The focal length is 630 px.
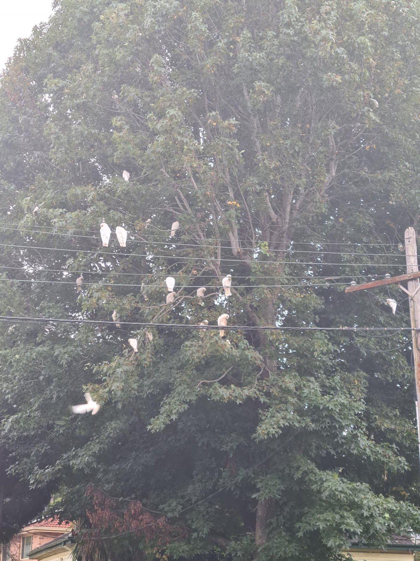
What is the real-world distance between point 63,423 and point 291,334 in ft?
17.9

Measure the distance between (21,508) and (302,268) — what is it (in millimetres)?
11336

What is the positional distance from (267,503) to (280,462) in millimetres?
1118

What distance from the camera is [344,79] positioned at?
496 inches

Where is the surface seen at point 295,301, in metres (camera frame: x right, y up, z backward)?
(1.67, -0.40, -12.41)

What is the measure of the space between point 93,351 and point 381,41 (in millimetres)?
8755

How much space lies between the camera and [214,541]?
12953mm

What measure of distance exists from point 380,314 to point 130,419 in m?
5.74

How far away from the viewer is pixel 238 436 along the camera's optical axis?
1259 cm

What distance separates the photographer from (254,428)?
1286 cm

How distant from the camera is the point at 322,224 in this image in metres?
14.8

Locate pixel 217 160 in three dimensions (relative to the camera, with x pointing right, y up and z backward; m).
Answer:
(0.15, 2.40, -12.70)

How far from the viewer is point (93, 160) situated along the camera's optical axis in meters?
14.5

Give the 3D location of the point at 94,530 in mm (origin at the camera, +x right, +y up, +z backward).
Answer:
(-2424, -5226, -13258)

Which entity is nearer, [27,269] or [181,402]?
[181,402]

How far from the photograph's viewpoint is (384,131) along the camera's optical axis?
13695 mm

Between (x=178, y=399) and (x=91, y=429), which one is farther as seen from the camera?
(x=91, y=429)

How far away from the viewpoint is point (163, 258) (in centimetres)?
1310

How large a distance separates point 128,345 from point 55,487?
6208mm

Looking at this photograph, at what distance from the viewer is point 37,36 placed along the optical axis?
54.7 feet
